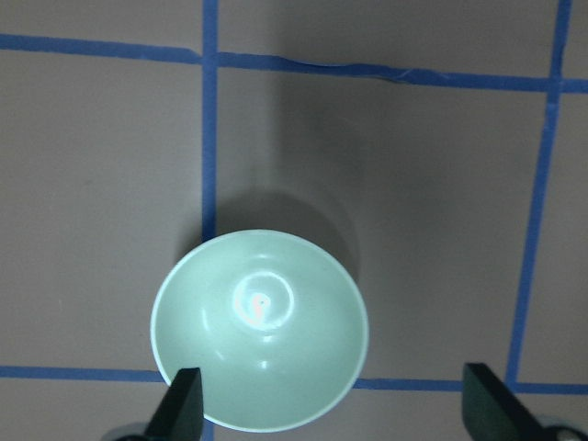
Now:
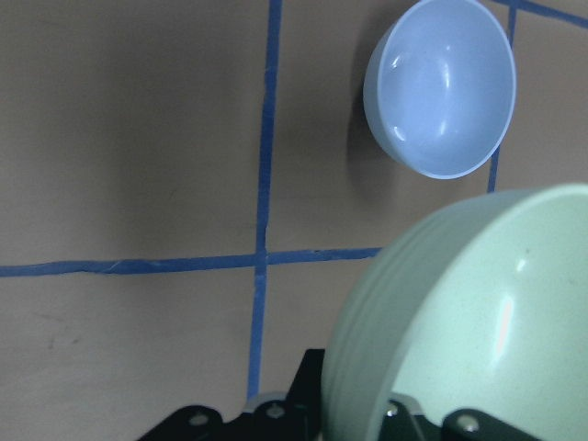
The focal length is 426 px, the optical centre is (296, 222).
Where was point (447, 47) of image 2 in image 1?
out of view
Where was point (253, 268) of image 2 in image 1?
[544, 94]
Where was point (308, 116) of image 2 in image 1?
out of view
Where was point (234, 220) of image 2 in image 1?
[530, 34]
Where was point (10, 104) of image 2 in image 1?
out of view
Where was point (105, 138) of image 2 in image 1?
out of view
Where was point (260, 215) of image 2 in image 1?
[559, 31]
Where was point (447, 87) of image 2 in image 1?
out of view
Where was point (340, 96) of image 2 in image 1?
out of view
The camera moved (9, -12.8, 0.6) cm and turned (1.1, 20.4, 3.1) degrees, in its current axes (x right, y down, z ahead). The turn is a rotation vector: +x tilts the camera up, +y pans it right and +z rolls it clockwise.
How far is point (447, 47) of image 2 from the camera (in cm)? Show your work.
Match in image 1: out of view, so can't triangulate
Estimated depth ≈ 35.8 cm
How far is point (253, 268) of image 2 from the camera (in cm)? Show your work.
Match in image 1: (544, 94)
Lens distortion: small
Corrected for the turn = (544, 94) rotated by (-1.1, -20.4, -3.1) degrees = (363, 110)
Disparity in y = 110 - 268 = -158 px
Pixels from centre = 110 - 222 = -112 px
Depth = (focal length * move down - pixels from centre * move ahead) / disparity = (426 * (-12.8) - (-112) * 0.6) / (-158) = (-5452.8 - (-67.2)) / (-158) = -5385.6 / (-158) = 34.1 cm
